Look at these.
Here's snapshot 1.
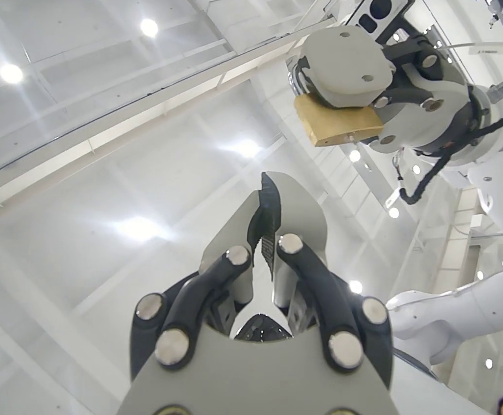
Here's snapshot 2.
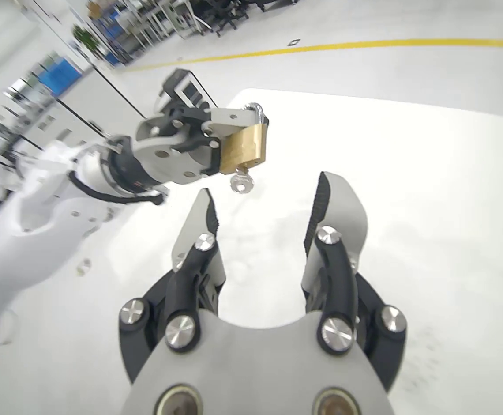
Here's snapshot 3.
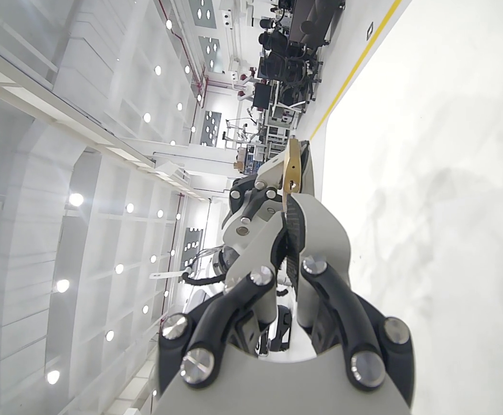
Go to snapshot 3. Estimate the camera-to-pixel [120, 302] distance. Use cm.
Approx. 479 cm

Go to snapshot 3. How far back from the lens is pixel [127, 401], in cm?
Approx. 447 cm

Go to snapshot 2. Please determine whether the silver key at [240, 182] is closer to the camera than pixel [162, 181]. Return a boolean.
True

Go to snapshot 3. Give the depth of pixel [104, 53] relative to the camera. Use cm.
Approx. 372 cm

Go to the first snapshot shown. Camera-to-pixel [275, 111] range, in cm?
Approx. 334 cm

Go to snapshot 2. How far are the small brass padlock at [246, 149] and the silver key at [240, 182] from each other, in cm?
Approx. 3 cm

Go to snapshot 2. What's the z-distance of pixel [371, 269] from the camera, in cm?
Approx. 26 cm

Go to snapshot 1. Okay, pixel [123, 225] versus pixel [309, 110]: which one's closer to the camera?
Pixel [309, 110]

